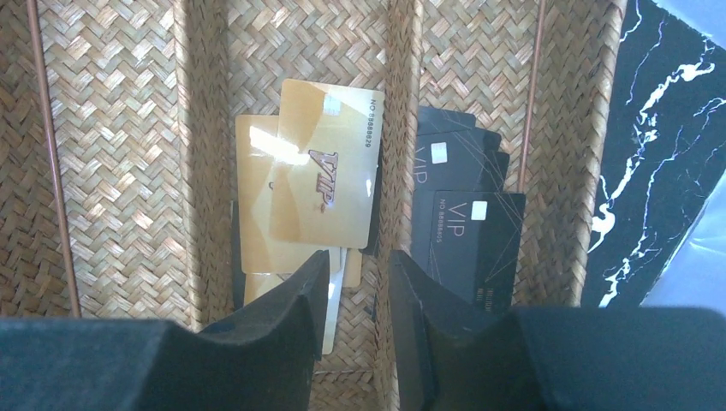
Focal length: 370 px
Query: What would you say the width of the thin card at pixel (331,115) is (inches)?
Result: Approximately 2.1 in.
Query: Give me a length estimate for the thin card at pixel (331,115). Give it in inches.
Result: 3.3 in.
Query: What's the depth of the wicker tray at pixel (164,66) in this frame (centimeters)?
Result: About 18.2 cm.
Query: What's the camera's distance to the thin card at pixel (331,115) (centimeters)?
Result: The depth is 19.5 cm.
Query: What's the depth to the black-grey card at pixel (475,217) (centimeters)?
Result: Around 21.2 cm.
